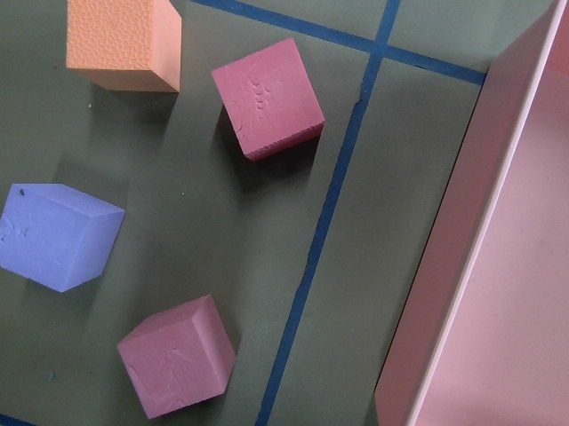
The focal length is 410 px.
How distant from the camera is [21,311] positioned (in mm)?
354

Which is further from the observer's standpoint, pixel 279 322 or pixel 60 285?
pixel 279 322

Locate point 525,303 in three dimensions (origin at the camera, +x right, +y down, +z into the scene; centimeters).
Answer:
(19.5, 7.5, 33.4)

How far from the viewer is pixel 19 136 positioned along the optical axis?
13.56 inches

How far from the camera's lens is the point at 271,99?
27.7 cm

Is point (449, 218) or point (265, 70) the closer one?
point (265, 70)

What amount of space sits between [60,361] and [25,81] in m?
0.241

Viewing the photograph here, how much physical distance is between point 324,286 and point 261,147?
5.18 inches

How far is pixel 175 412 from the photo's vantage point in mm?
354

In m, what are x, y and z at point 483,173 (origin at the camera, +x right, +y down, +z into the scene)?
(0.124, -0.024, 0.258)

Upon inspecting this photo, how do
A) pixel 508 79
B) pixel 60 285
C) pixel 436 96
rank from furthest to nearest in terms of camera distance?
1. pixel 436 96
2. pixel 60 285
3. pixel 508 79

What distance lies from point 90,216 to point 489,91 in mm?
302

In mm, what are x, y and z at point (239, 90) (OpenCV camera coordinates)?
(-31, -82, 278)

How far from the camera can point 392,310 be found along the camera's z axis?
34.0 cm

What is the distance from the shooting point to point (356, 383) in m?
0.345

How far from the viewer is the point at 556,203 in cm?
32.8

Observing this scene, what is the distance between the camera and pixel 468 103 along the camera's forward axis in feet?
1.075

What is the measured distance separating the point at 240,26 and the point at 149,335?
0.249m

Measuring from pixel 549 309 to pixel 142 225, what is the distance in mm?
342

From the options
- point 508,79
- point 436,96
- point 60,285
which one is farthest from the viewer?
point 436,96

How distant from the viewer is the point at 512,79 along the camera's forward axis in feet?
0.860

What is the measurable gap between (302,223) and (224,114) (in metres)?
0.110
